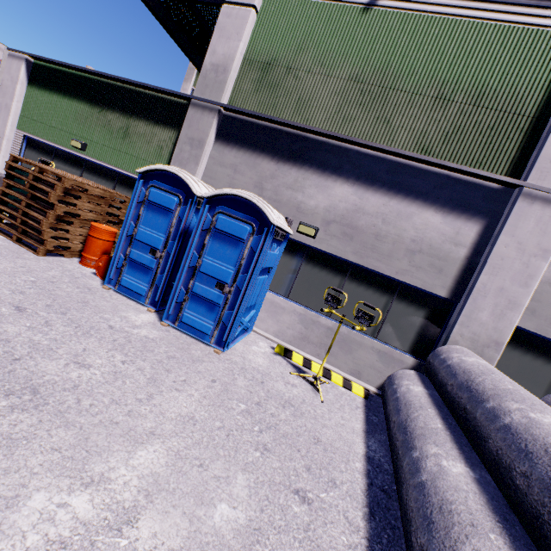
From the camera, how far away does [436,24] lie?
5914 millimetres

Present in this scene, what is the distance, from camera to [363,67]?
6363 millimetres

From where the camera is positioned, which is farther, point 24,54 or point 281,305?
point 24,54

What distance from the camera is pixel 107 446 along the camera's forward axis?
102 inches

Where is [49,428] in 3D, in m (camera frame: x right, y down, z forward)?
(-2.09, 1.42, 2.55)

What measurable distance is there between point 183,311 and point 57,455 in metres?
3.16

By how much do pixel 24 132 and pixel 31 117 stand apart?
0.58 metres

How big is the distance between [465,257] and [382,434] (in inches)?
154

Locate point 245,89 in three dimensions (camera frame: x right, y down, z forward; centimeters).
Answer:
(-78, -490, 724)

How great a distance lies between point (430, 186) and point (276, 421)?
221 inches

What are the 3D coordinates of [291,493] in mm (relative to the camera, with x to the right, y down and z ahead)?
(166, 2271, 2867)

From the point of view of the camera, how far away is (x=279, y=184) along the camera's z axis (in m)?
6.98

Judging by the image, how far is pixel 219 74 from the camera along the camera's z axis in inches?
285

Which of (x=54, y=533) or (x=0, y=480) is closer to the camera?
(x=54, y=533)

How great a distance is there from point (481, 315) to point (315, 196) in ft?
14.2

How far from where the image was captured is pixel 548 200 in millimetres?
5195

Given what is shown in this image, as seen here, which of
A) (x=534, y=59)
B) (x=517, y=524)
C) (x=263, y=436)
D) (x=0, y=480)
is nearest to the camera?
(x=0, y=480)

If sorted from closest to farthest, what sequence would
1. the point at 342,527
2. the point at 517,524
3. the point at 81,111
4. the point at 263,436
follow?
the point at 517,524 < the point at 342,527 < the point at 263,436 < the point at 81,111

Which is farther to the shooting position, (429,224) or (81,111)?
(81,111)

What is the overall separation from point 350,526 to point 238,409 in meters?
1.80

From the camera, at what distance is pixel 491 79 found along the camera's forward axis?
18.5ft

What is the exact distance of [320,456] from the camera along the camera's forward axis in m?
3.56

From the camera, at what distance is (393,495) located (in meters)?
3.39
